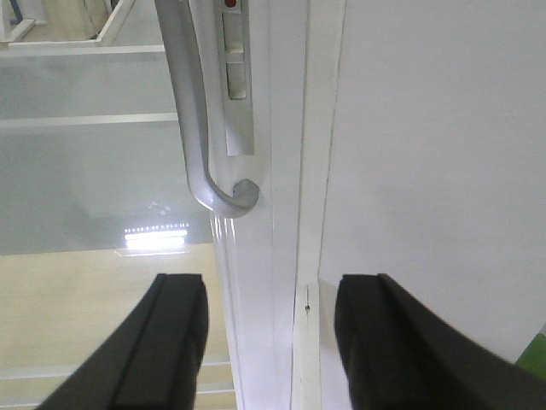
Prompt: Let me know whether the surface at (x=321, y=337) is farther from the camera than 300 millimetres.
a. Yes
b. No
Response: a. Yes

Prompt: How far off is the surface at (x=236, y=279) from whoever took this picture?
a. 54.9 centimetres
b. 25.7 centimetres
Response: a. 54.9 centimetres

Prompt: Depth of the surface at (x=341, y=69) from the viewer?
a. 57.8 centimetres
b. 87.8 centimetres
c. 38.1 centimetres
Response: c. 38.1 centimetres

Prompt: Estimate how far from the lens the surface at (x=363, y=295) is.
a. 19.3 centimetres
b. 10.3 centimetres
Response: b. 10.3 centimetres

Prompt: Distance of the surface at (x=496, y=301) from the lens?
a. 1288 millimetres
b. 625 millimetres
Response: b. 625 millimetres

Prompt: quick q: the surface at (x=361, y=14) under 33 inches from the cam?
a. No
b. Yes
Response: b. Yes

